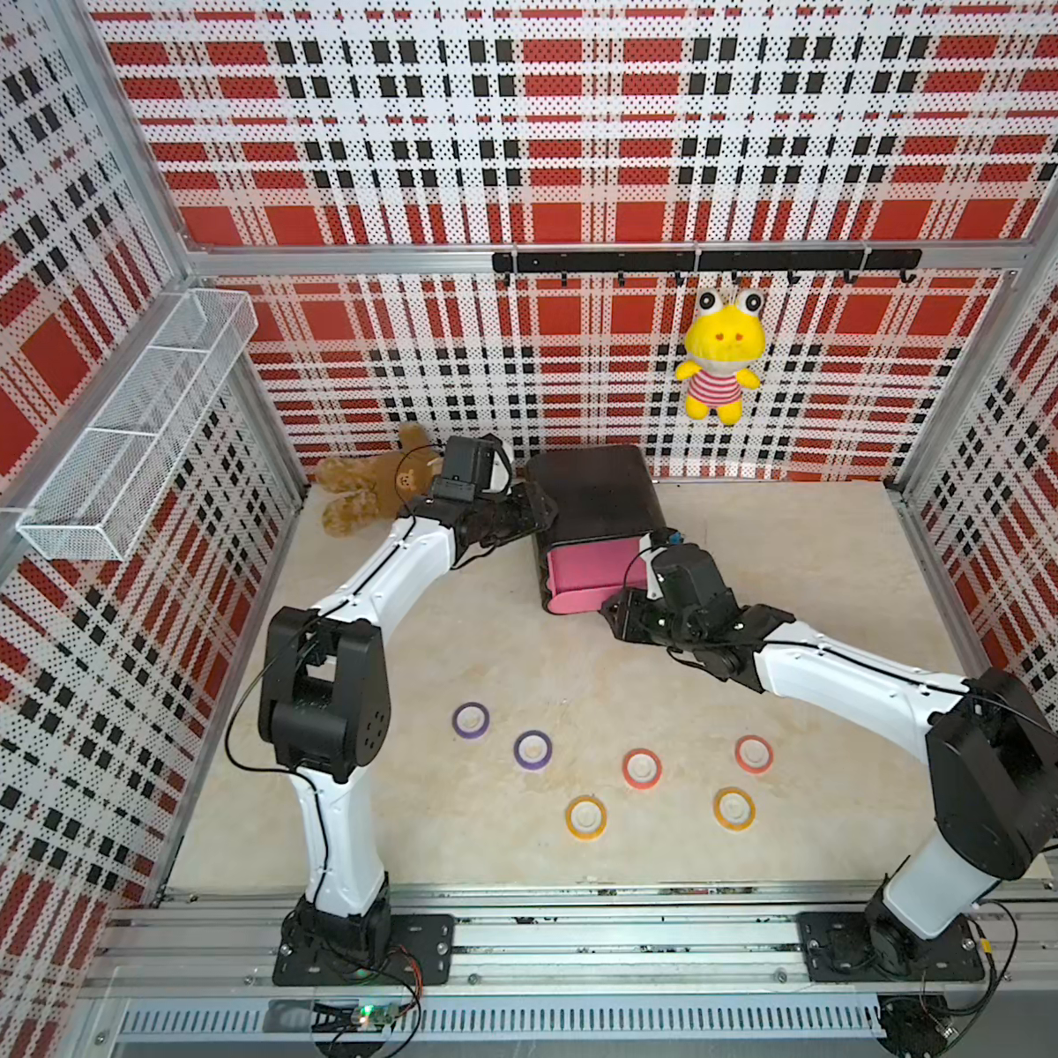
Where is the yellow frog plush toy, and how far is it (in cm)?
(725, 338), 93.4 cm
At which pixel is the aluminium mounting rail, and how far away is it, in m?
(745, 945), 0.762 m
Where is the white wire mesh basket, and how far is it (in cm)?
(204, 332), 91.4 cm
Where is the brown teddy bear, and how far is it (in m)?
(366, 491), 1.145 m
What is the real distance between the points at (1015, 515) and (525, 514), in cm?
75.2
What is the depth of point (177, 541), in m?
0.92
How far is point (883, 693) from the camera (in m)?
0.52
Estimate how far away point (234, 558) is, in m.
1.08
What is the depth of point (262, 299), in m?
0.98
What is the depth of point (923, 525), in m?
1.23
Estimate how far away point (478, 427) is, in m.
1.21
